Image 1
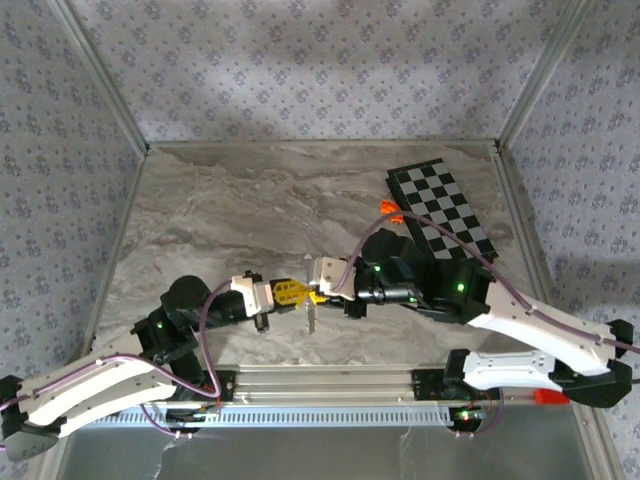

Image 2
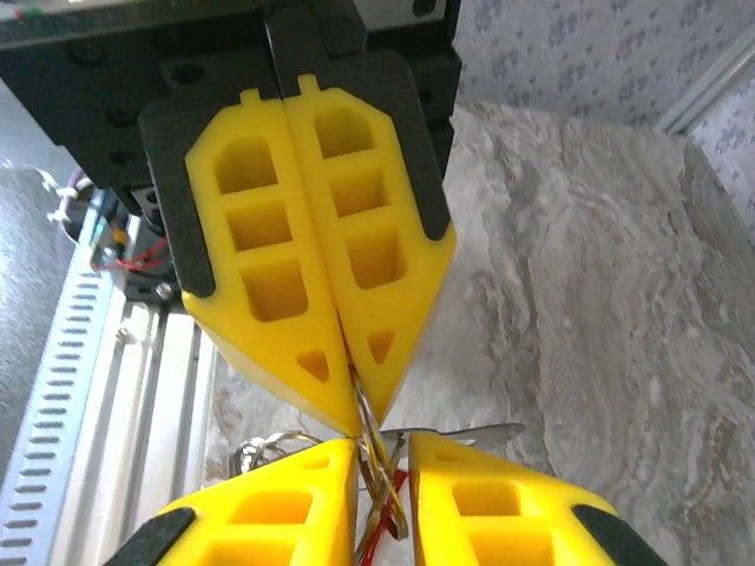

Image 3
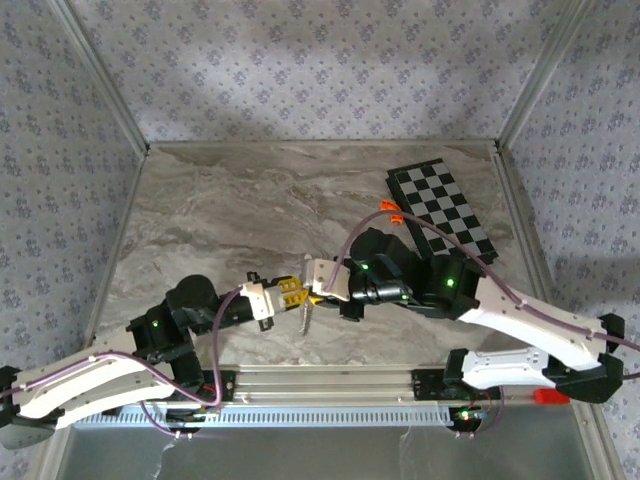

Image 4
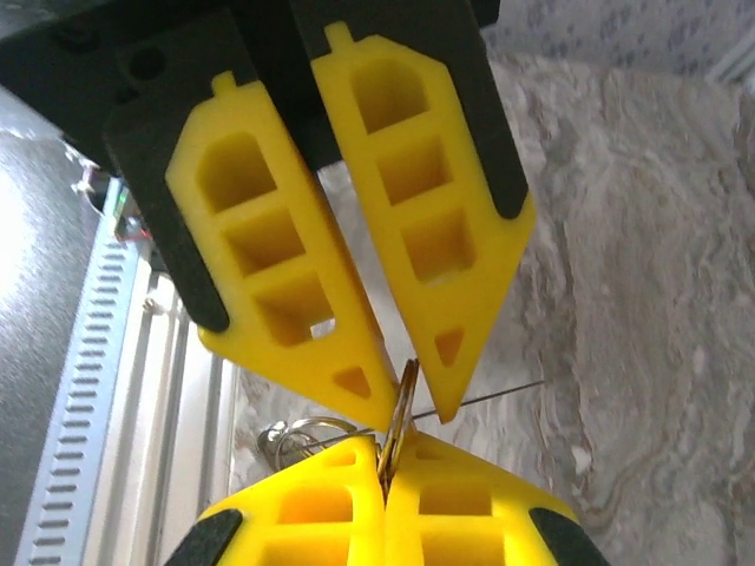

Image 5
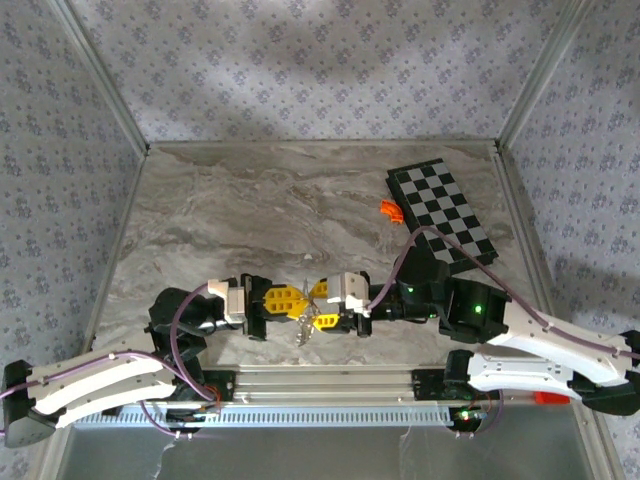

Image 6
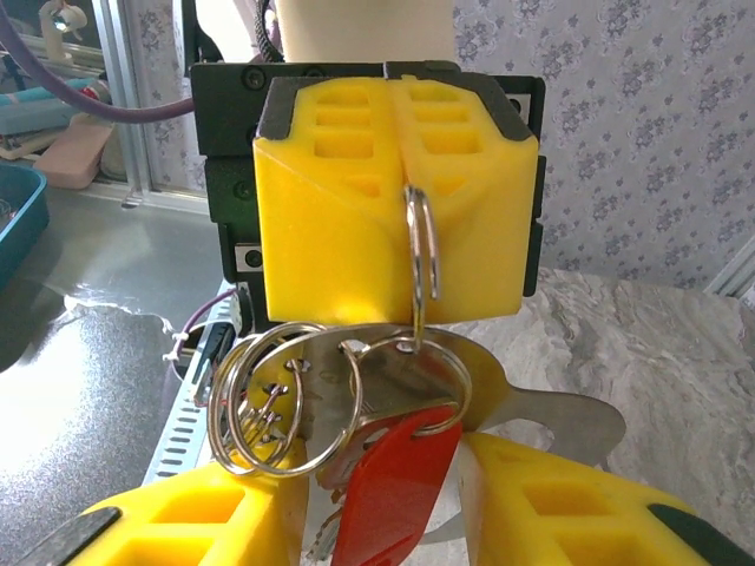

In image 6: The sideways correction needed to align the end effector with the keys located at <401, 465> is 0.003 m to the right.
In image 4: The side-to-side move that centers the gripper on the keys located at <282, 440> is 0.075 m to the left.
